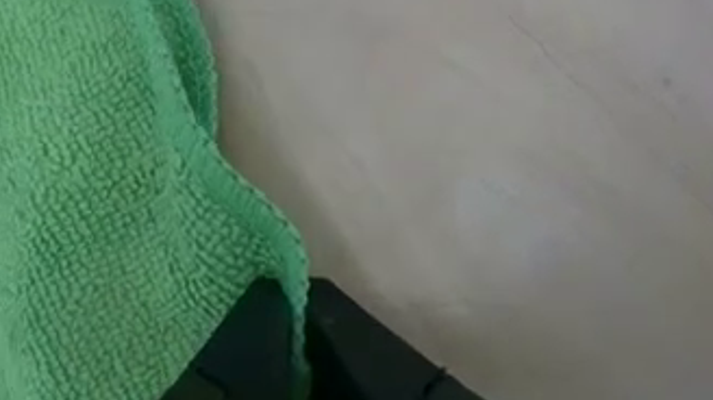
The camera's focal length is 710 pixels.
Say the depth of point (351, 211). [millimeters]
It's 105 millimetres away.
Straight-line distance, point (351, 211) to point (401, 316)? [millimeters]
Best guess: 16 millimetres.
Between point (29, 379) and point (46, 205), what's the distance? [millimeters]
I get 30 millimetres.
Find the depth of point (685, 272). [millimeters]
The camera is 90 millimetres from point (685, 272).
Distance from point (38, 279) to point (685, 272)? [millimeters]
About 95 millimetres.
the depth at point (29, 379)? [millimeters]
Roughly 113 millimetres from the viewpoint.
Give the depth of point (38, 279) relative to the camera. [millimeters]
Looks like 113 millimetres.
